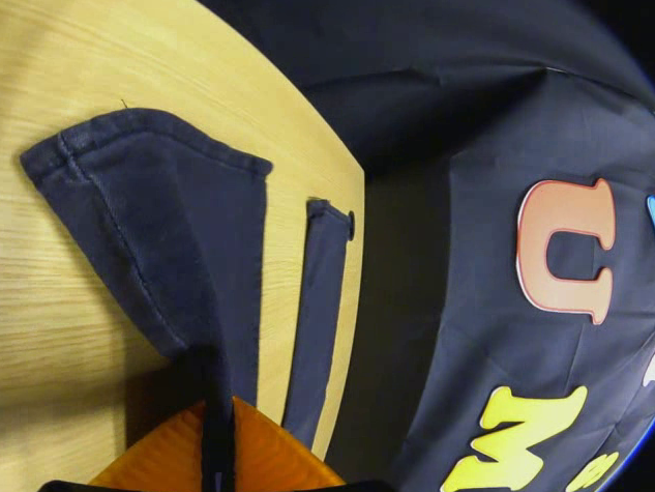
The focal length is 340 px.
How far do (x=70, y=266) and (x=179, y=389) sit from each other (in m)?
0.11

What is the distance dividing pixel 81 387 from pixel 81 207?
9.3 cm

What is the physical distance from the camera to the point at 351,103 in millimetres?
662

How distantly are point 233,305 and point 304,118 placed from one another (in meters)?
0.28

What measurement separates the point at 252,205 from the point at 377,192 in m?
0.53

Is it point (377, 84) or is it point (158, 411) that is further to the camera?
point (377, 84)

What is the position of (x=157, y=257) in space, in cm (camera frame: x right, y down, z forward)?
(-8.0, 0.5, 14.2)

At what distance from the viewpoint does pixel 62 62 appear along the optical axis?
0.09 meters

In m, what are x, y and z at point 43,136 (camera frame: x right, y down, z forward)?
(-0.105, -0.054, 0.088)

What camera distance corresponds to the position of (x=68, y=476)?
83mm

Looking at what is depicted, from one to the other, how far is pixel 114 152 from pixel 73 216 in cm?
3.7

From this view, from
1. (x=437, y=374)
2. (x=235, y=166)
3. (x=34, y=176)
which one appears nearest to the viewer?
(x=34, y=176)

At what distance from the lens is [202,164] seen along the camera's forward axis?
0.583 feet

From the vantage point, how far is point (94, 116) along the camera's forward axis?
11.2 cm

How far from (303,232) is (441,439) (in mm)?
589

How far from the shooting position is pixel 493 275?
0.58 m

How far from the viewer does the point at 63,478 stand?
0.263ft

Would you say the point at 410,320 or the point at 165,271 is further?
the point at 410,320

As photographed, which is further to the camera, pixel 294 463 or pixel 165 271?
pixel 165 271

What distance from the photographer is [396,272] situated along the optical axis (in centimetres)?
68.1

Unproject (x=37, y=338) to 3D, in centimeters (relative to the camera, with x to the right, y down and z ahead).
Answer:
(-10.9, 4.0, 8.6)

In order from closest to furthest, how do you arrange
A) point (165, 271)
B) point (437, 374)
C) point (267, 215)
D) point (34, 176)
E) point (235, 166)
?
point (34, 176) < point (165, 271) < point (235, 166) < point (267, 215) < point (437, 374)

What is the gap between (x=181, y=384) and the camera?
0.17 meters
